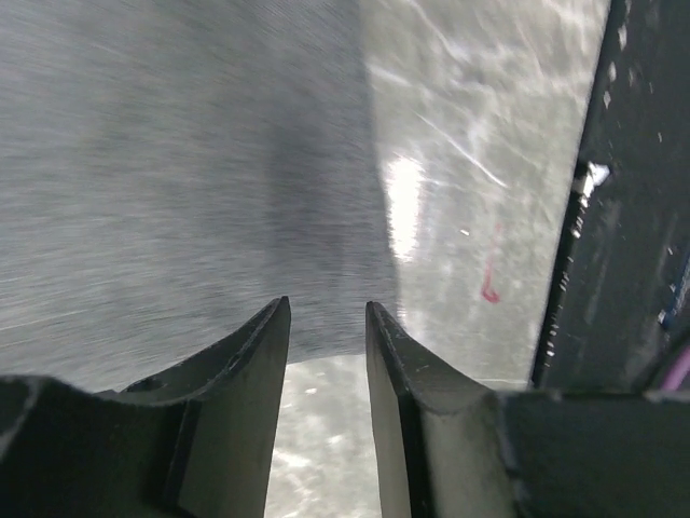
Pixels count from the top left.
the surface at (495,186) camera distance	19 cm
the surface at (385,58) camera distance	17 cm
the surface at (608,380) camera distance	23 cm
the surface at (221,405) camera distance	7 cm
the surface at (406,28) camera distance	17 cm
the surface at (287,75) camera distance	17 cm
